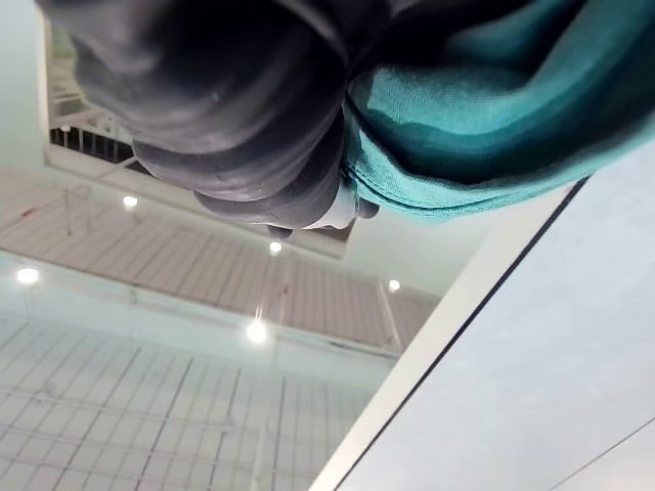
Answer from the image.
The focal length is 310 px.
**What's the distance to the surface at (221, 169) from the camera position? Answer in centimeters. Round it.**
7

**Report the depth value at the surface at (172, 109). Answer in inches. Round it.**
2

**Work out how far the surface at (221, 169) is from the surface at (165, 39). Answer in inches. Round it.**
1

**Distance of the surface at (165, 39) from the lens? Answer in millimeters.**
41

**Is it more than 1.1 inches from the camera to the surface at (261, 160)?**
yes

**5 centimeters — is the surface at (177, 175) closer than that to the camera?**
no

